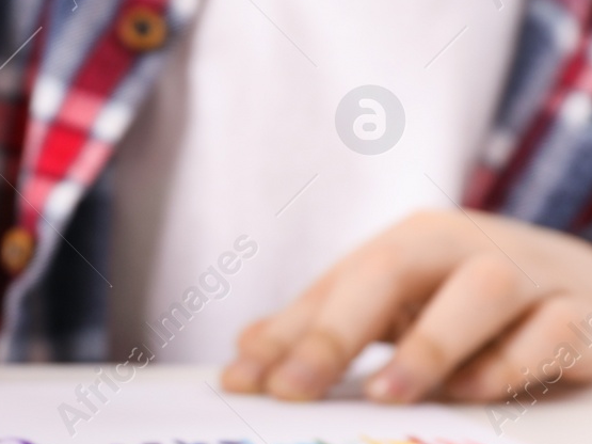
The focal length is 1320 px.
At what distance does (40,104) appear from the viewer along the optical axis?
26.6 inches

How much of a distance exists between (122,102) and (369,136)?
158 mm

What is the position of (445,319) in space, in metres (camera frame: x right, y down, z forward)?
(0.06, 0.04, 0.51)

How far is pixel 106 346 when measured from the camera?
2.28 feet

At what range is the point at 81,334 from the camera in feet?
2.26

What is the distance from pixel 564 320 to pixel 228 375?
0.45ft

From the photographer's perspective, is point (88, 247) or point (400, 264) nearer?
point (400, 264)

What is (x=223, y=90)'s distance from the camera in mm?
731

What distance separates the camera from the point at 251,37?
74 centimetres

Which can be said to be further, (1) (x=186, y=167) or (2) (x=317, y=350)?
(1) (x=186, y=167)

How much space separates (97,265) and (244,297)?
93mm

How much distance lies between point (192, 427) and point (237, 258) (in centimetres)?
30

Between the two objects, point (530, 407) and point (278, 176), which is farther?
point (278, 176)

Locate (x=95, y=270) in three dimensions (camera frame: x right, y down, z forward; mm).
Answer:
(-105, 25, 687)

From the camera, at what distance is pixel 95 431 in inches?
16.6

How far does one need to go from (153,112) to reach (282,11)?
0.10 meters

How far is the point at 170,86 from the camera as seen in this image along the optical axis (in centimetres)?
73

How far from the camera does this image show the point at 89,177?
2.17ft

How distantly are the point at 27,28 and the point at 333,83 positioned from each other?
0.18 metres

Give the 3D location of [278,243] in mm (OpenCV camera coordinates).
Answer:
(-10, 12, 745)

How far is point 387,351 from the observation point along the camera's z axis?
0.67 metres
